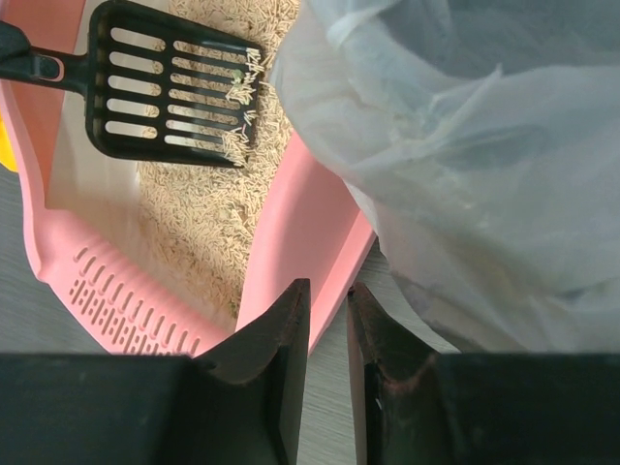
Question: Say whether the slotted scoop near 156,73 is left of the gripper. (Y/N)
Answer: Y

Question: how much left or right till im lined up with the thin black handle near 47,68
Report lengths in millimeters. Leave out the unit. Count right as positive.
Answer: -170

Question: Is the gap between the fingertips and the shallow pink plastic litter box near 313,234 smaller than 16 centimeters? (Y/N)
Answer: Y

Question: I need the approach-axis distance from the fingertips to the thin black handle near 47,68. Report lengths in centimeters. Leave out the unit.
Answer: 15.9

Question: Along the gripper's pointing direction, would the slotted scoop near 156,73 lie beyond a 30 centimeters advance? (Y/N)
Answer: N

